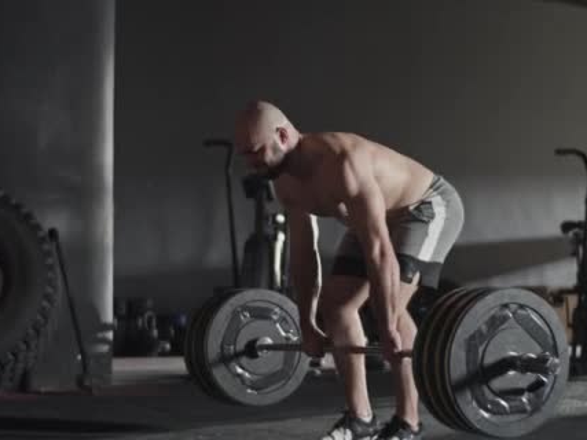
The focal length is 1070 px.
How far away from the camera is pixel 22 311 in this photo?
4.38m

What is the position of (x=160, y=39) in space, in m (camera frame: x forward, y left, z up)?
(6.75, 0.84, 1.14)

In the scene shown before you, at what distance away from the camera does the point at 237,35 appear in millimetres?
6962

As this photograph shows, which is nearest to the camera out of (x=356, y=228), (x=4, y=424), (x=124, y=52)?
(x=356, y=228)

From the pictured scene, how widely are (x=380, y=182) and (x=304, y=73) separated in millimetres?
4414

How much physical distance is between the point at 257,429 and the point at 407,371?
0.65 m

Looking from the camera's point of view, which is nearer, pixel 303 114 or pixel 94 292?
pixel 94 292

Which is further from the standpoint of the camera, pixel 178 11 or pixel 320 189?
pixel 178 11

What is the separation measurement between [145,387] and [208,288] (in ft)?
7.04

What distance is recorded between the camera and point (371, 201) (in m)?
2.61

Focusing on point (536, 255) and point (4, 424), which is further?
point (536, 255)

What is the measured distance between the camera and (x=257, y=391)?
3.36 m

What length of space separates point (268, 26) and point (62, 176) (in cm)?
278

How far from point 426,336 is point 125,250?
4307 millimetres

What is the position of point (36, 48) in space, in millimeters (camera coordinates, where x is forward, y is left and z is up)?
(4622, 1101, 733)

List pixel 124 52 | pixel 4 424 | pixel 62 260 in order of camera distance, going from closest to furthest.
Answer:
pixel 4 424 < pixel 62 260 < pixel 124 52

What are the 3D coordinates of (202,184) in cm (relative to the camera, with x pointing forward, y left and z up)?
(683, 58, 22)

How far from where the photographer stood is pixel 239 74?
22.8 ft

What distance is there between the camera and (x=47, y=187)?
4.64 m

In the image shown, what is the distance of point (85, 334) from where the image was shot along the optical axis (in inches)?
185

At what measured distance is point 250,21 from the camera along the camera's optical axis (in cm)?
701

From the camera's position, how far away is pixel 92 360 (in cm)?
469

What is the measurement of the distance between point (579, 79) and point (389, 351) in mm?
6004
